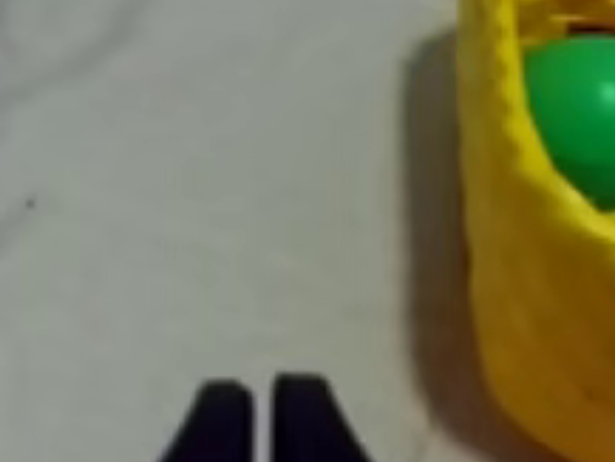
[request] Find the green round fruit. Give the pixel, then the depth in cm. Answer null if you can't see it.
[reply] (605, 117), 35.5 centimetres
